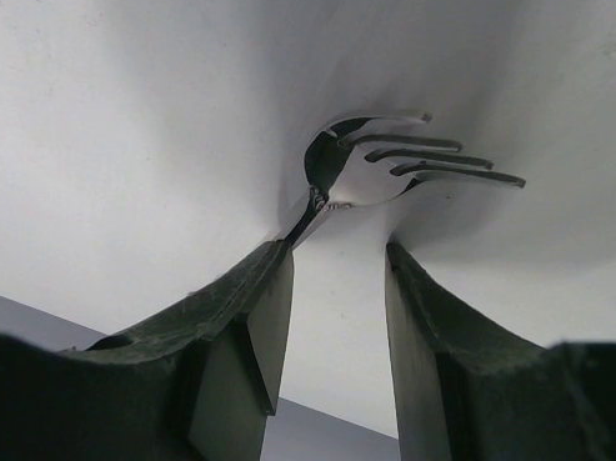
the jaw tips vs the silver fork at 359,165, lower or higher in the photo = lower
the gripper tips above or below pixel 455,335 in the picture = above
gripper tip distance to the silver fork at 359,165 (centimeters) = 4
